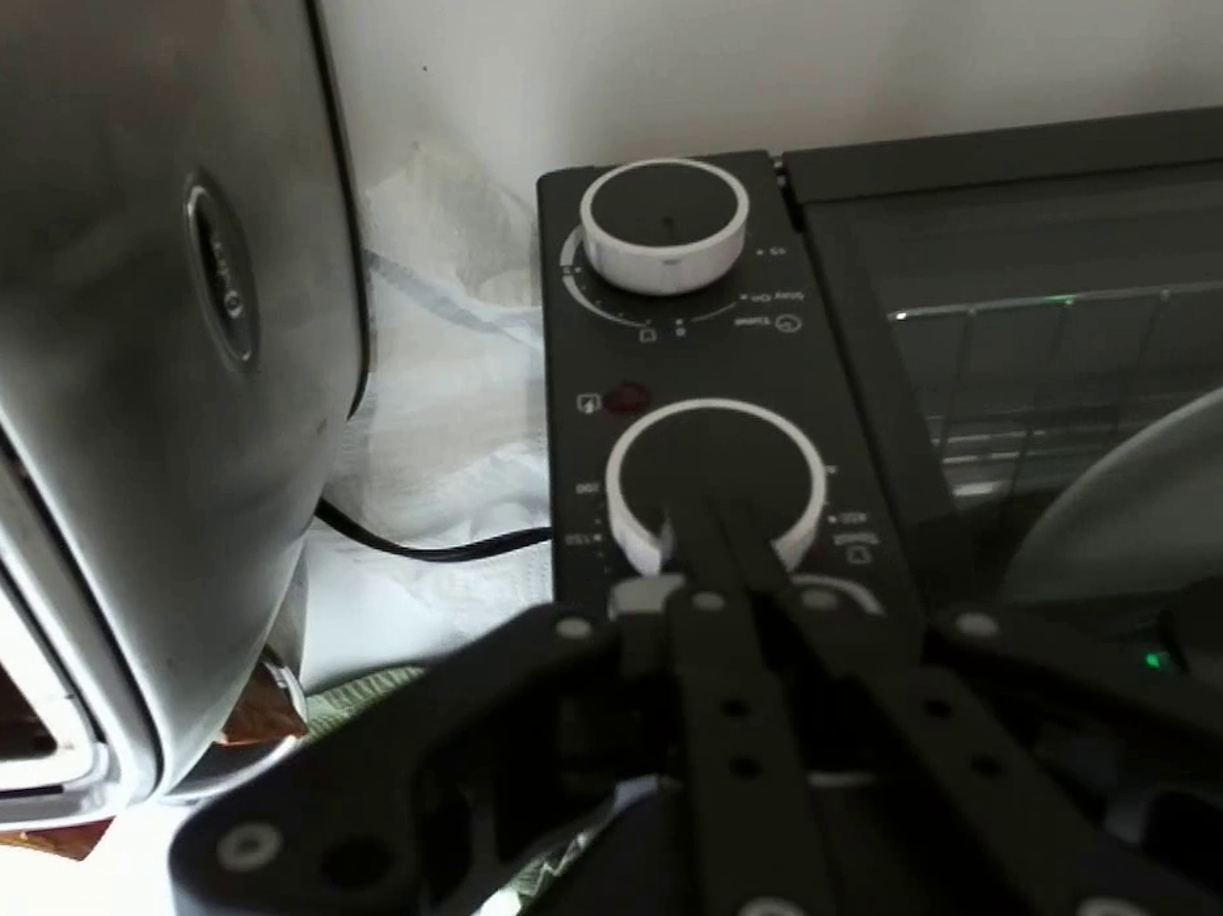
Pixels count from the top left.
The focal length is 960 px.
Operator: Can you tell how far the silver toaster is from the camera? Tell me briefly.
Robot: Close to 5.8 inches.
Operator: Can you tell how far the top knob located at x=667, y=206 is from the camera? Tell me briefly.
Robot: Close to 9.4 inches.
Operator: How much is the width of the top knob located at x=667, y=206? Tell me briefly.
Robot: Probably around 1.5 inches.
